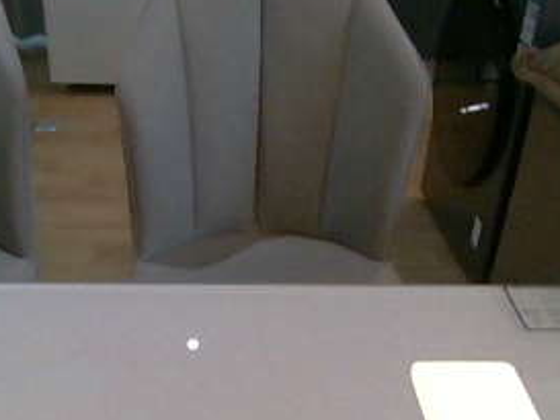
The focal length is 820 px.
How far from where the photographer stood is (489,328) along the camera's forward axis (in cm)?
78.0

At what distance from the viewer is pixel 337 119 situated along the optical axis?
125.9 cm

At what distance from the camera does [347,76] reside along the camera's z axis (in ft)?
4.044

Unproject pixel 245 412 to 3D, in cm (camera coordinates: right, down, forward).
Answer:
(-2.7, 16.2, 64.3)

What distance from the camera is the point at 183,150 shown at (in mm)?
1271

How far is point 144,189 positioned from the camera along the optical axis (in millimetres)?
1266

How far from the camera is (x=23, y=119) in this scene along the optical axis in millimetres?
1214

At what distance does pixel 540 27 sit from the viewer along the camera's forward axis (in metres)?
1.857

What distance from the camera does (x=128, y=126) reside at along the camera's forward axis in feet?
3.992

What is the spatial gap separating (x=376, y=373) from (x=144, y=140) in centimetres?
64.2

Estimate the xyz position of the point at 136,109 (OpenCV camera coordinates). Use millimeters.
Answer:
(-210, -146, 1201)

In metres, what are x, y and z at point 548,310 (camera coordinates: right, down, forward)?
(0.252, 0.098, 0.814)

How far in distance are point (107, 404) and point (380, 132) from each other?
705 millimetres

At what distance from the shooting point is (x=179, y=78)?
4.036 feet
